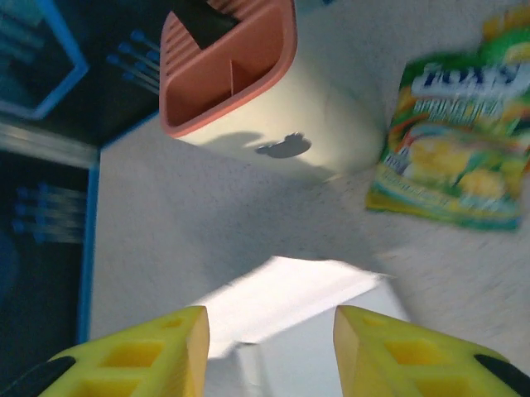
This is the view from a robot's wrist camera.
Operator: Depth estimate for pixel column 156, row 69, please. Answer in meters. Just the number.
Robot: 0.575
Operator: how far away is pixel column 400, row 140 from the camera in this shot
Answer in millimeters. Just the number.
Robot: 315
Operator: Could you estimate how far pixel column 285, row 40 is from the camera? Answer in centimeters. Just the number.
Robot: 19.1
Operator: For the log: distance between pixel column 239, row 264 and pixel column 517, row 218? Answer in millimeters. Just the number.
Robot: 313
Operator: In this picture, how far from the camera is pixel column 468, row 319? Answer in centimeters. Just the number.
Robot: 27.9
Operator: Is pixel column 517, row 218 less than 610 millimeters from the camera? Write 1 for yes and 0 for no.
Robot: 1
